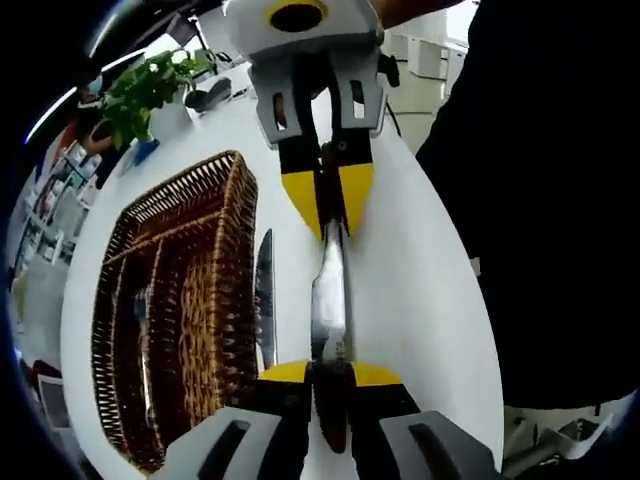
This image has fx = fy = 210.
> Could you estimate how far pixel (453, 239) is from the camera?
17 centimeters
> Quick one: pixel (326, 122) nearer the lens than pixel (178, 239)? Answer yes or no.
No
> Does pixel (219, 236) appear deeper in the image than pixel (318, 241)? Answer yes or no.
No
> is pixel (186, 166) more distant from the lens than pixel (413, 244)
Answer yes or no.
Yes
